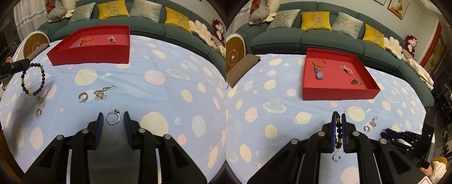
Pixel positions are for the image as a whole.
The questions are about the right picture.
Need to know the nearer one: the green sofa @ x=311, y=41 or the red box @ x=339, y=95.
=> The red box.
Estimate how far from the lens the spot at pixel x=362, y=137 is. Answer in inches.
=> 2.7 inches.
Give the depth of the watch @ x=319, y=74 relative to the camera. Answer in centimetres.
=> 28.5 centimetres.
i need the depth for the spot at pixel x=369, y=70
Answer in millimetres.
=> 450 millimetres.
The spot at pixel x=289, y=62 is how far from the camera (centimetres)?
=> 30.5 centimetres.
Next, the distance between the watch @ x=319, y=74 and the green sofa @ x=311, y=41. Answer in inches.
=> 26.1 inches.
